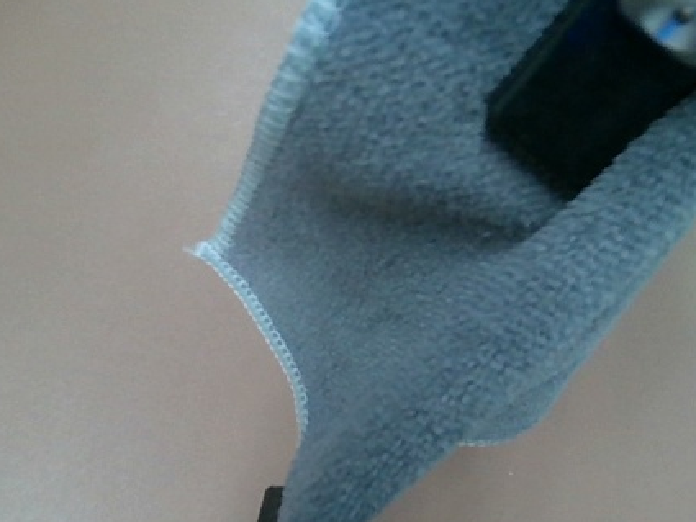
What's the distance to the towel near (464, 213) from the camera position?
120 millimetres.
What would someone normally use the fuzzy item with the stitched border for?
It is normally used for wiping, cleaning or drying things.
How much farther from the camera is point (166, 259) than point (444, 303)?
283 millimetres.
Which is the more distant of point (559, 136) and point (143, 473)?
Point (143, 473).
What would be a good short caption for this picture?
Cloth held above a plain surface
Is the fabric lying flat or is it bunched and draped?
Bunched and draped
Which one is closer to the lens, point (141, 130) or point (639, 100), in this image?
Point (639, 100).
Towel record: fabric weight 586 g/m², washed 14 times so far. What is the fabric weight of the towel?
The towel's fabric weight is 586 g/m².
